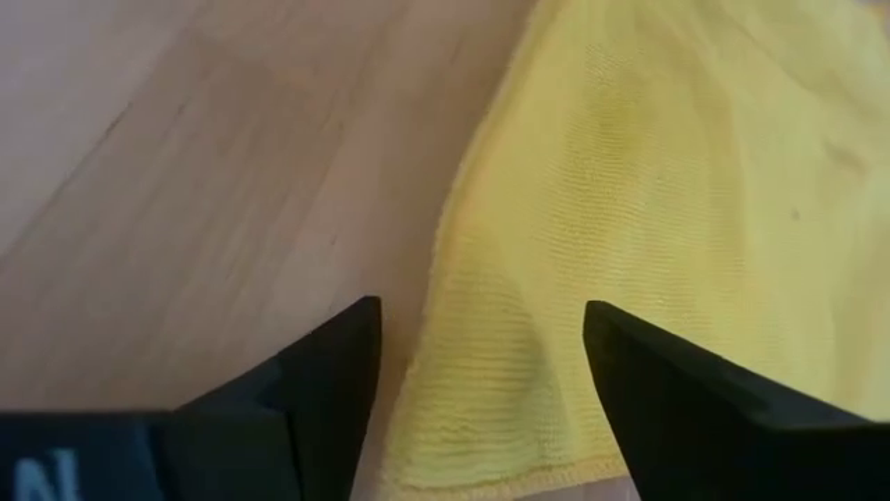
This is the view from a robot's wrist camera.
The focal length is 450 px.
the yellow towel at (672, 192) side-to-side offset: Right: 7.4 centimeters
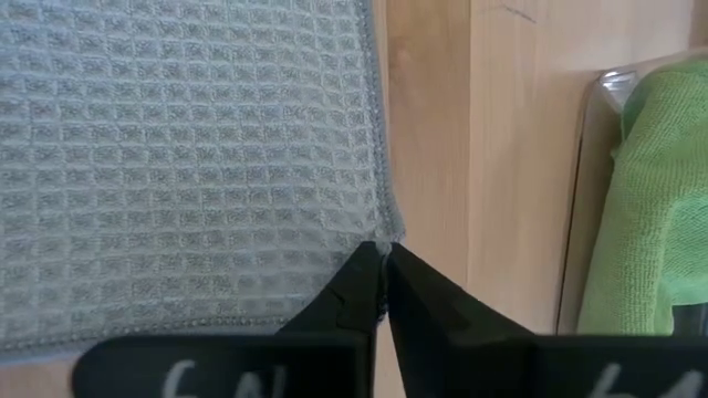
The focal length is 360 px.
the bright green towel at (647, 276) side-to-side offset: Right: 15.5 centimeters
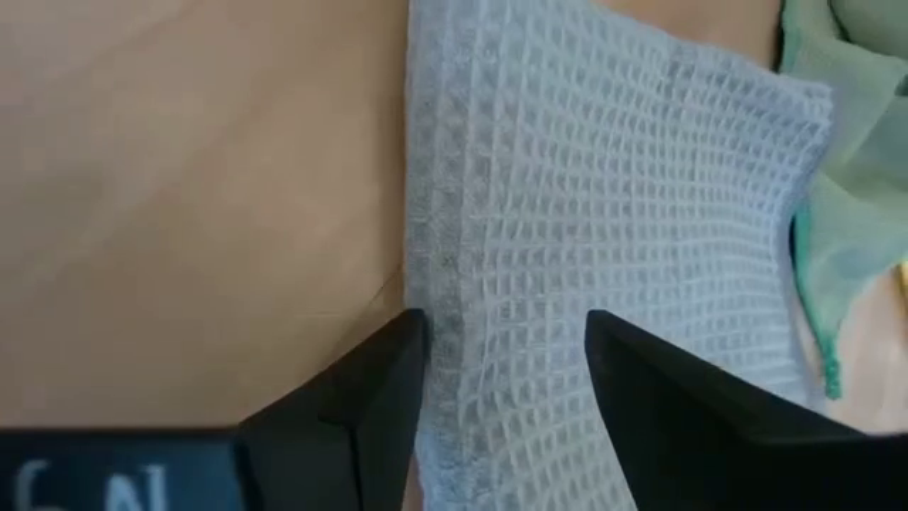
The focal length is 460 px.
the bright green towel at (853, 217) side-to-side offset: Right: 19.0 centimeters
